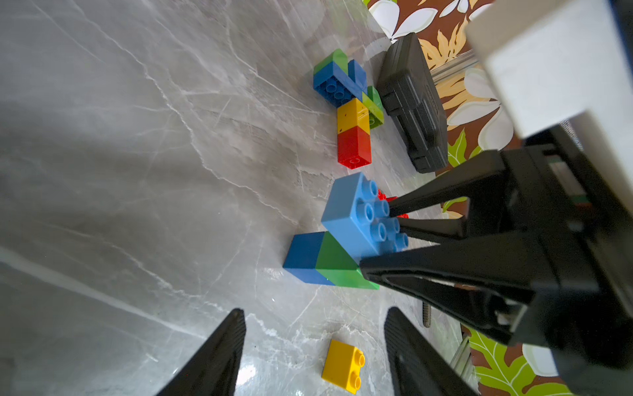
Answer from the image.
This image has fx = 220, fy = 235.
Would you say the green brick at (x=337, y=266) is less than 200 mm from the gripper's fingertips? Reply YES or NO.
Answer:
YES
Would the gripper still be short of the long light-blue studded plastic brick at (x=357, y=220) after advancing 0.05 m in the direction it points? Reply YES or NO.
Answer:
NO
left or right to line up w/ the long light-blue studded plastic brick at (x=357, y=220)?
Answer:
right
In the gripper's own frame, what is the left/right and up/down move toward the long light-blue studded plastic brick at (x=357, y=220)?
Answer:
2.1 cm to the right / 2.7 cm up
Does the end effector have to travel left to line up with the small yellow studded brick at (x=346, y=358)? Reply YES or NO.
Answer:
NO
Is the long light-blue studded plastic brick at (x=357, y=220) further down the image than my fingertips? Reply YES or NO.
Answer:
NO
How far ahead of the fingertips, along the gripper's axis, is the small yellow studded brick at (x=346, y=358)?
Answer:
5.7 cm
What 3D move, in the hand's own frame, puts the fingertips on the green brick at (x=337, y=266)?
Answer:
1.6 cm to the right / 2.5 cm down / 5.8 cm forward
